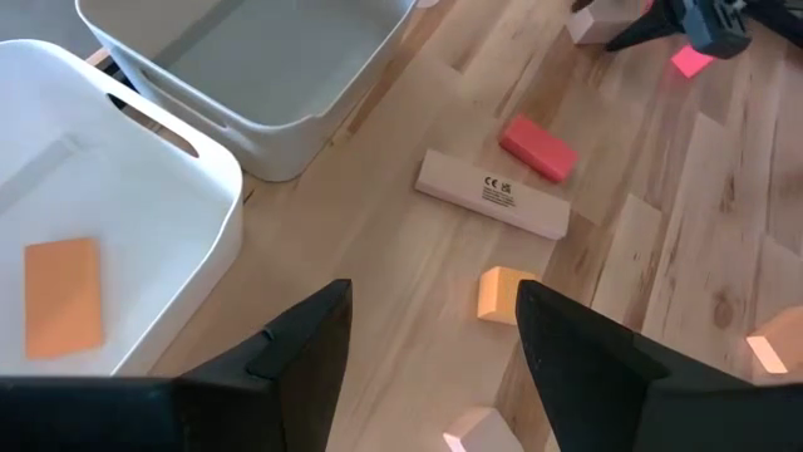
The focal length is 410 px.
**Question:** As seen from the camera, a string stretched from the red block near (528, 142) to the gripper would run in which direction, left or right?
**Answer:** Left

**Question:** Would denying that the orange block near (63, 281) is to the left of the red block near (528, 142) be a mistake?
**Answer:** Yes

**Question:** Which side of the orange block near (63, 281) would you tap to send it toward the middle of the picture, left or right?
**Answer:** Left

